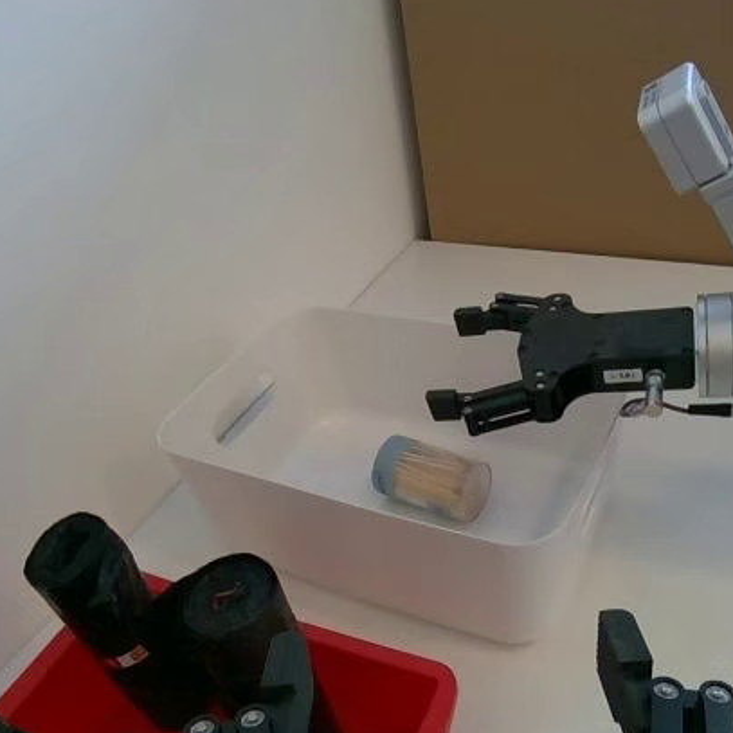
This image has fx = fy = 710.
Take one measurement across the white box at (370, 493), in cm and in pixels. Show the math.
Real size ≈ 21.5 cm
Opposite edges: (341, 590), (425, 320)
Size in the image = √((425 - 341)² + (590 - 320)²) = 283 px
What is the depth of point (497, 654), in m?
0.453
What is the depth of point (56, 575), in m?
0.341
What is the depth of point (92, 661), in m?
0.438
